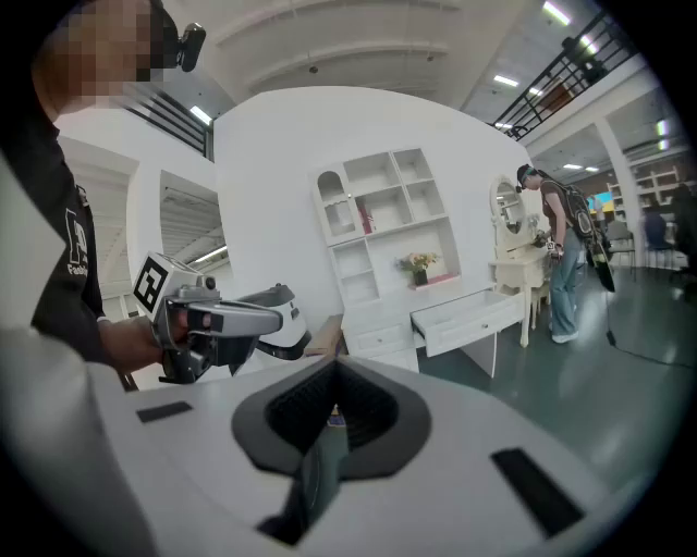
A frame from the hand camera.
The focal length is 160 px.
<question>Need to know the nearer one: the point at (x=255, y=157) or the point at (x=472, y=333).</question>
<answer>point at (x=472, y=333)</answer>
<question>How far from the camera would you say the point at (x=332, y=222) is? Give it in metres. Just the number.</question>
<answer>1.22</answer>
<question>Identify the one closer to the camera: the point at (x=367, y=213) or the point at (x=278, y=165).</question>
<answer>point at (x=367, y=213)</answer>
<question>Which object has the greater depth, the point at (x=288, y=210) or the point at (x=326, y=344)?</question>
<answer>point at (x=288, y=210)</answer>
